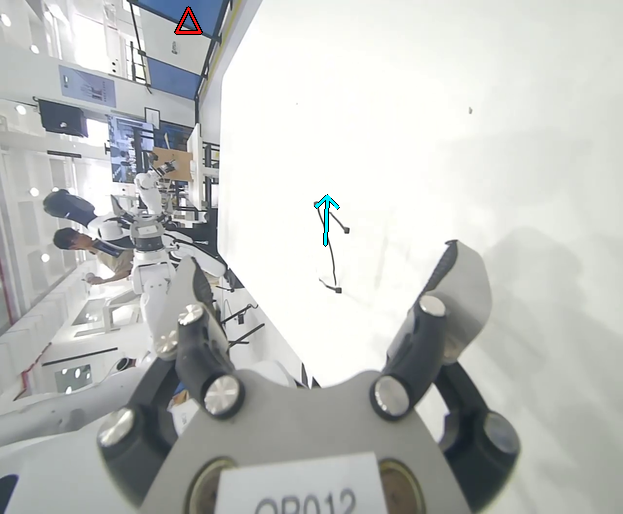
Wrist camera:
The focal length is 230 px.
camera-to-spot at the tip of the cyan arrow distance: 254 mm
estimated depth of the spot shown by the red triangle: 2552 mm
